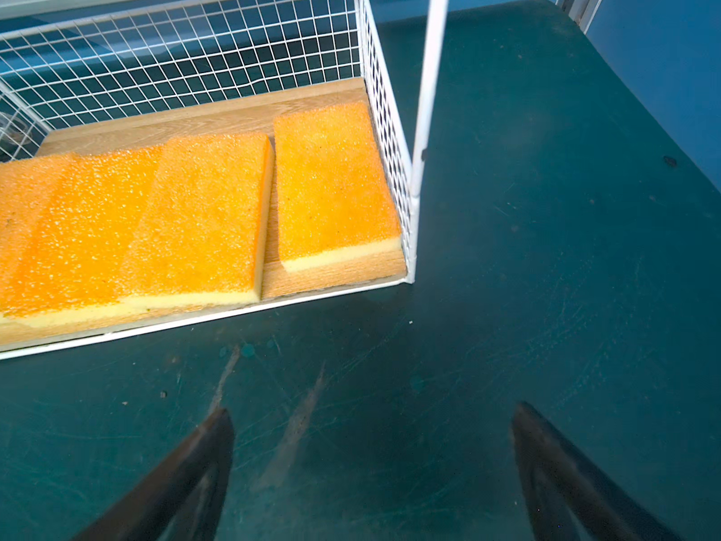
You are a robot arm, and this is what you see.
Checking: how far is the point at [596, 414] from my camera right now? It's 154 mm away.
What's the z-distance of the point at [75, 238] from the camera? Its depth is about 186 mm.
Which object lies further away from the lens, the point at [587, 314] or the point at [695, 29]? The point at [695, 29] is deeper.
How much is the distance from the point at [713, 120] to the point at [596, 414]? ~233 mm
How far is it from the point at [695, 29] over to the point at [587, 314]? Just about 239 mm.
